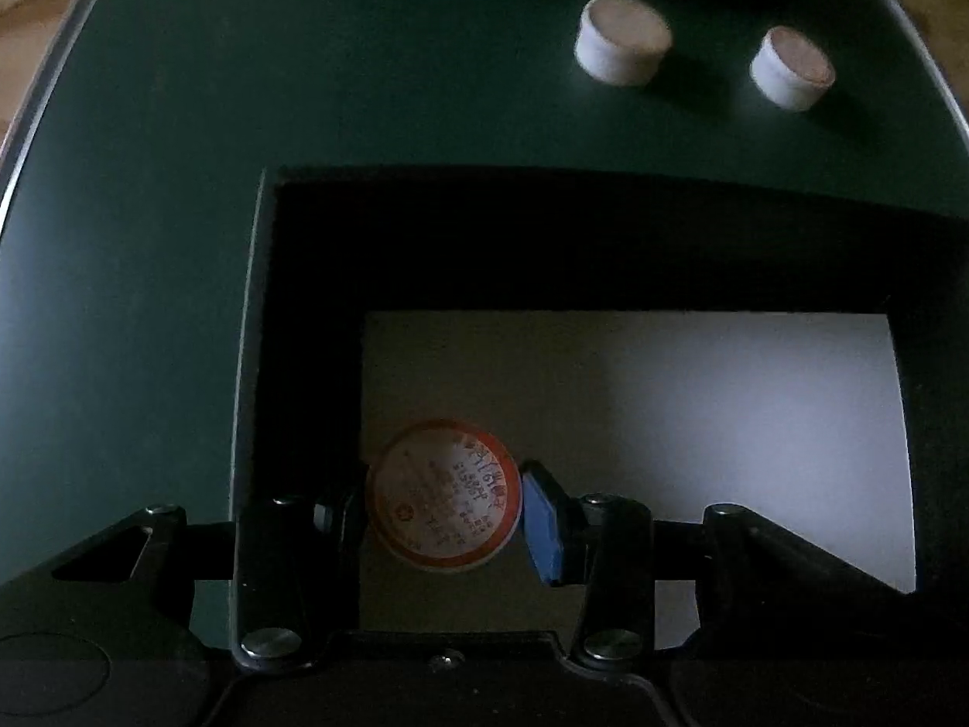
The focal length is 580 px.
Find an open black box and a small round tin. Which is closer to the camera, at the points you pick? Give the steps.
Open black box: pixel (583, 240), depth ≈ 16.5 cm
Small round tin: pixel (442, 495), depth ≈ 13.5 cm
Compare the depths: 13.5 < 16.5
Closer: small round tin
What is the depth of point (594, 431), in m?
0.181
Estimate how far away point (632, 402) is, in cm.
18.4
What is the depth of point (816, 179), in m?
0.223
